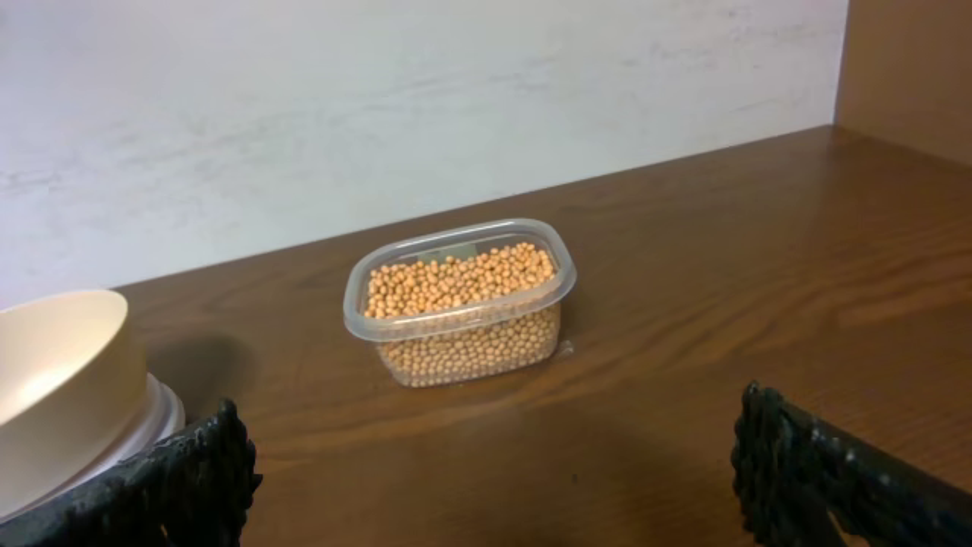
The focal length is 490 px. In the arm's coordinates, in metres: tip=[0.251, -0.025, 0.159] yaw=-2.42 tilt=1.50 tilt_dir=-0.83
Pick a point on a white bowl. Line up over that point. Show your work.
White bowl: pixel (85, 409)
Where the gripper would land: below the picture
Error right in the picture ~ -0.240 m
Error up in the picture ~ 0.133 m
Picture right, in the arm's axes = (cos(yaw), sin(yaw)) = (cos(-2.42), sin(-2.42)) = (-0.751, -0.661)
Picture up, in the arm's axes = (-sin(yaw), cos(yaw)) = (0.661, -0.751)
Move = error right * picture right + error up * picture up = -0.240 * (-0.751, -0.661) + 0.133 * (0.661, -0.751) = (0.268, 0.059) m
Goal = tip + move = (0.251, -0.025) + (0.268, 0.059) = (0.519, 0.034) m
Distance to move = sqrt(0.268**2 + 0.059**2) = 0.274 m
Lined up already (within 0.02 m)? 0.274 >= 0.02, so no
